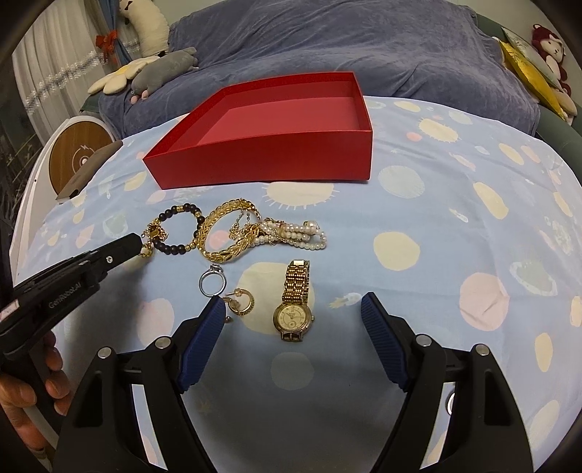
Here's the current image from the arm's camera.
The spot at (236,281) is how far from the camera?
about 15.1 cm

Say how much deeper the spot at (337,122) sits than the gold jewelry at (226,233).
about 8.8 cm

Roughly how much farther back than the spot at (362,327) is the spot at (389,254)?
about 2.7 cm

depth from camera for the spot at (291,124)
about 28.1 cm

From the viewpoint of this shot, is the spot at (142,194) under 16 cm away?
no

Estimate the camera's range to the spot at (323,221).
about 17.2 cm

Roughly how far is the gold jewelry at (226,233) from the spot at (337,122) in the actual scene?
about 20.9 cm

